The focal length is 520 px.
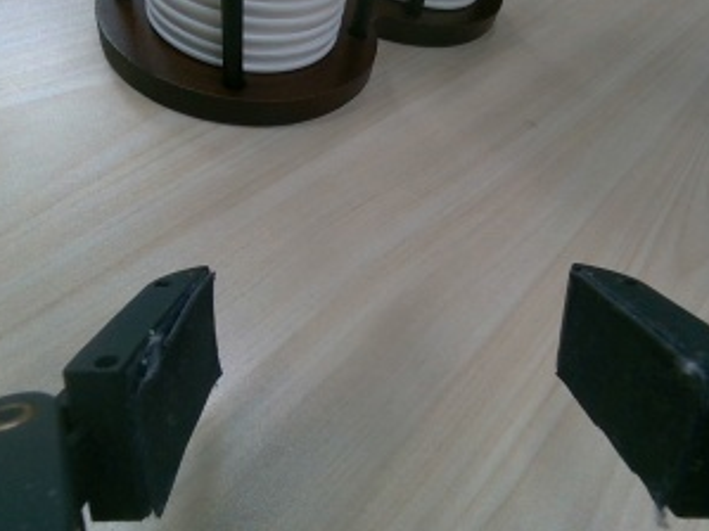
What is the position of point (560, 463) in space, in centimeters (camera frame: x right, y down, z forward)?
(5.3, 5.1, 13.4)

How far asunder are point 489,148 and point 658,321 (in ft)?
0.485

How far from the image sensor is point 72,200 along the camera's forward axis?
14.5 cm

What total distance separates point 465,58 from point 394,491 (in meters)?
0.197

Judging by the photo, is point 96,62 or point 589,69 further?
point 589,69

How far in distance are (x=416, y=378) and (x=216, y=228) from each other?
7.1 centimetres

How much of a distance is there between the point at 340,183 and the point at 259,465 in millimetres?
95

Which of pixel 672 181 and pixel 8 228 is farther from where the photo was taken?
pixel 672 181

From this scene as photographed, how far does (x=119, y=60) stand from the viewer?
0.174 m

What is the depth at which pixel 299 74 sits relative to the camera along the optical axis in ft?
0.606

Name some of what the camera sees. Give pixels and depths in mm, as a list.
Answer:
- stacked cups (288, 20): 167 mm

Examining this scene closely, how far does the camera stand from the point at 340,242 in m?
0.159

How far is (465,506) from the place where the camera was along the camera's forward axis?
0.399 feet

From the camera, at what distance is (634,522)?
0.424ft

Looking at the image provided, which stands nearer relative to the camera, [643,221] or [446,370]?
[446,370]

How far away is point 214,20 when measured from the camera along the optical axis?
0.164 meters

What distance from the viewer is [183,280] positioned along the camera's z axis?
0.269 ft

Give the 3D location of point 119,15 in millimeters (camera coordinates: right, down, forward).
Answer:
(-85, -90, 182)
